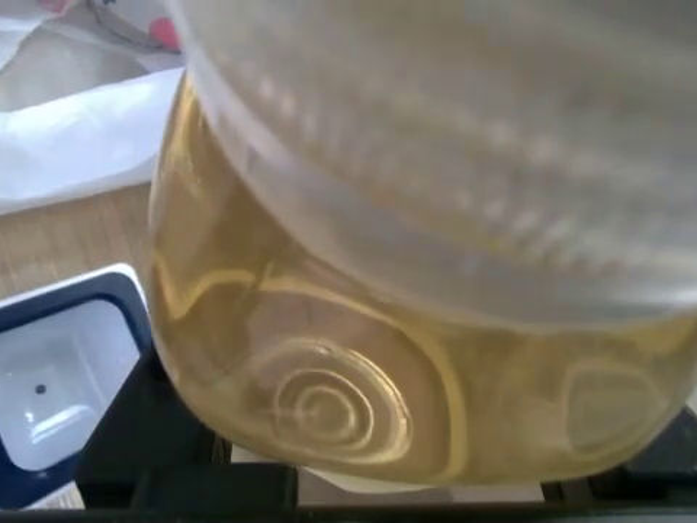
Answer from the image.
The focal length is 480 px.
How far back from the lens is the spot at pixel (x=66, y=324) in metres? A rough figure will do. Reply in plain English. Close to 0.21 m.
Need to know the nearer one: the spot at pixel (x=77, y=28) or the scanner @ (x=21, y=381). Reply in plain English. The scanner @ (x=21, y=381), by the look of it.
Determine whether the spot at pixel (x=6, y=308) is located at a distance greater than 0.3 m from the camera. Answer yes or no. No.
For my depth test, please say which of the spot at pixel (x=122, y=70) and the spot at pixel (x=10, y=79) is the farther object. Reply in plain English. The spot at pixel (x=122, y=70) is deeper.
